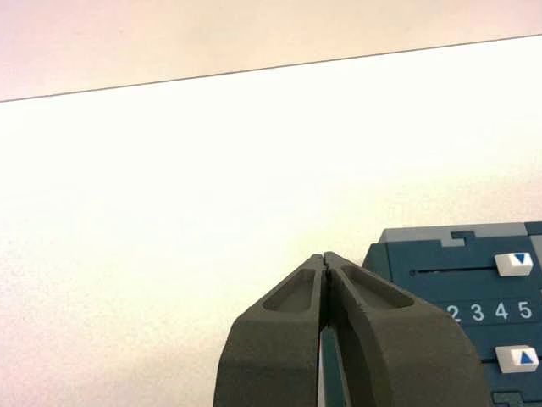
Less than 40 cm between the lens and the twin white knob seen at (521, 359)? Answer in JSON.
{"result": true}
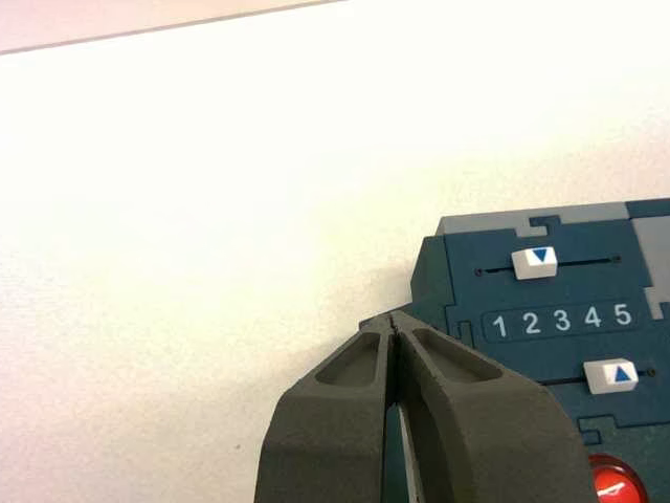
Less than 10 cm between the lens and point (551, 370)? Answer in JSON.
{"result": false}
